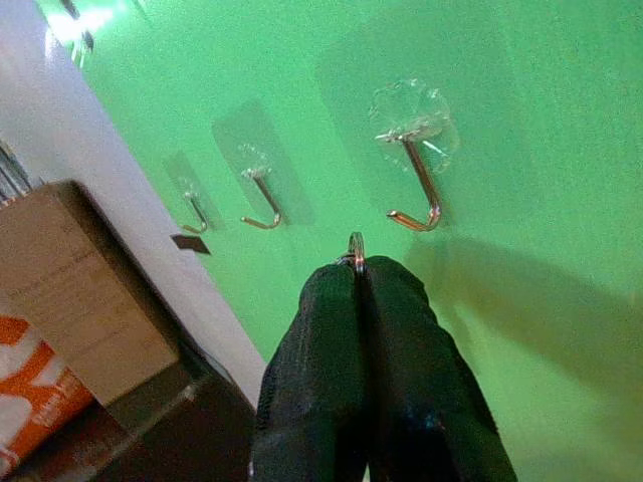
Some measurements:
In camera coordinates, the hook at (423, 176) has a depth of 10.3 centimetres.
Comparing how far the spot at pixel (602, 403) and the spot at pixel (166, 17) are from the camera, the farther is the spot at pixel (166, 17).
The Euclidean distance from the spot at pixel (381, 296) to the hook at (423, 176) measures 3.8 centimetres.
